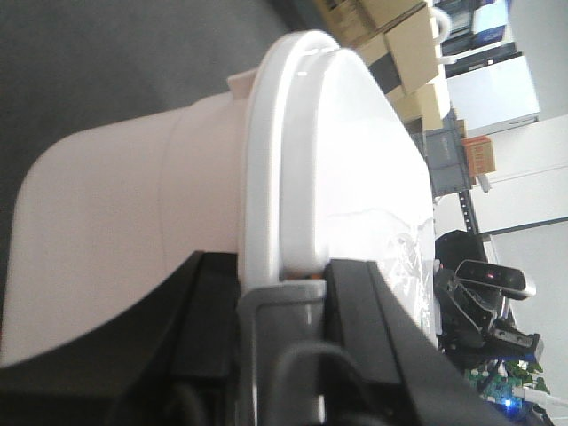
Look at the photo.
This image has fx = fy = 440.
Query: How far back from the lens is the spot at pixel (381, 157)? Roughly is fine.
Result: Approx. 21 cm
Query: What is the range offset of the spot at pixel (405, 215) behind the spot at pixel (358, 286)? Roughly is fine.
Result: Approx. 15 cm
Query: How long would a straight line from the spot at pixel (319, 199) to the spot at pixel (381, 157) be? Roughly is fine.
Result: Approx. 10 cm
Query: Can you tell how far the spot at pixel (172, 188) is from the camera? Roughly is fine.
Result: Approx. 17 cm
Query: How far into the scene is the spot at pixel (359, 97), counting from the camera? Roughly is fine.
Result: Approx. 18 cm
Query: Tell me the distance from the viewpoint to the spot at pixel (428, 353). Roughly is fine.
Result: Approx. 8 cm
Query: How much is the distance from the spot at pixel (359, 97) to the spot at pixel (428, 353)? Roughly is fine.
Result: Approx. 12 cm
